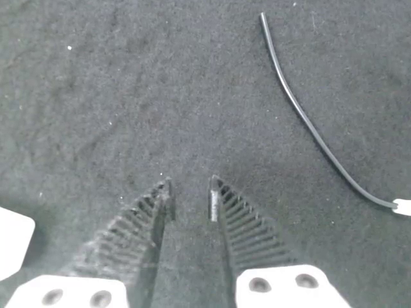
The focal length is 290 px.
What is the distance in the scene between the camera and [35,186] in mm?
153

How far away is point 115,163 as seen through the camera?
15.3 cm

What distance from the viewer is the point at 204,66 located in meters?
0.155

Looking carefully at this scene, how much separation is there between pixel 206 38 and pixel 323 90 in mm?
69

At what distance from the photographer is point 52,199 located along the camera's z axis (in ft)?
0.502

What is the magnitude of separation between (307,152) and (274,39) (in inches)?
2.46

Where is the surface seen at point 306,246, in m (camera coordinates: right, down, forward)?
(0.054, 0.050, 0.152)

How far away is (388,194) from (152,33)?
150 mm

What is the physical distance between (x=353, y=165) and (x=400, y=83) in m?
0.051

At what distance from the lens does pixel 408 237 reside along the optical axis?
15.2 cm

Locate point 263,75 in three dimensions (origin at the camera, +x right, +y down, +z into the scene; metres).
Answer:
(0.032, -0.039, 0.155)

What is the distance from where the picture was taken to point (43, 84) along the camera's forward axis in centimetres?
15.5

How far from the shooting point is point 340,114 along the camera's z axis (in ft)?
0.507

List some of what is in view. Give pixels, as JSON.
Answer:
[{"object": "thin black cord", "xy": [308, 121]}]

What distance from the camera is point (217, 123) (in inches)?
6.07
